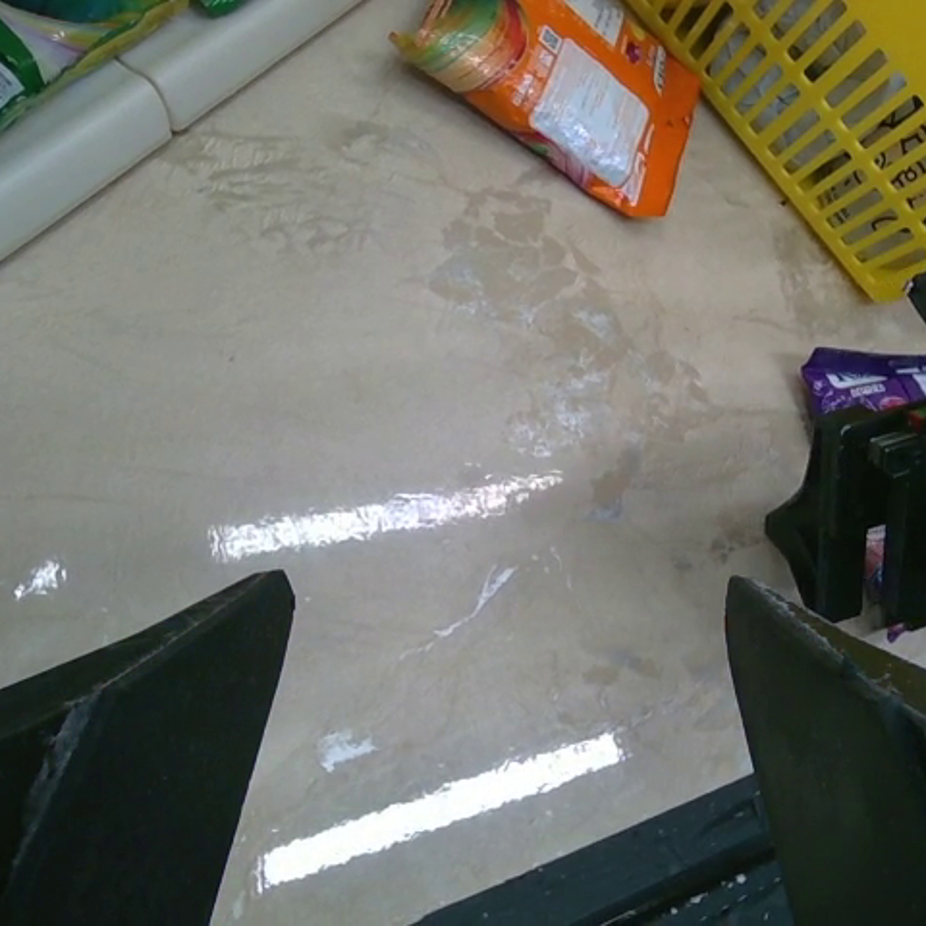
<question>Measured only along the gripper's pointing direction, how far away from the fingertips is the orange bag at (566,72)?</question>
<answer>about 329 mm</answer>
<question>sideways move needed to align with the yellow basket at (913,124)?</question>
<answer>201 mm right</answer>
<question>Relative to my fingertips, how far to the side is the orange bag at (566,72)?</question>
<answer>20 mm right</answer>
